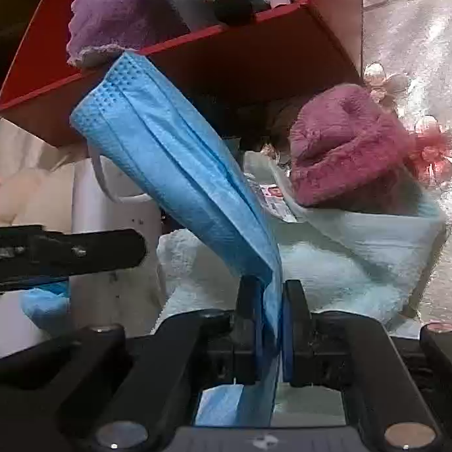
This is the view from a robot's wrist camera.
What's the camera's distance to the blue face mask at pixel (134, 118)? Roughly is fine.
approx. 14 cm
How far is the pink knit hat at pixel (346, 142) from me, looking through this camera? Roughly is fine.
approx. 20 cm
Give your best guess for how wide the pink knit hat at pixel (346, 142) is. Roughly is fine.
approx. 5 cm
